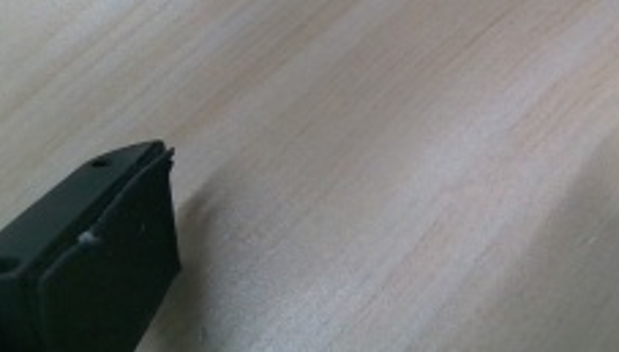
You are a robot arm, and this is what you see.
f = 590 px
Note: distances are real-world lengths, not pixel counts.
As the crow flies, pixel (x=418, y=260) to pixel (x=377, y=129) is 2.7cm.
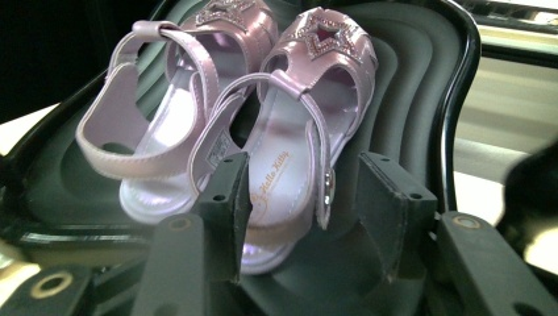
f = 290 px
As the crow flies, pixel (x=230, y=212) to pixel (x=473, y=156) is 174.1cm.
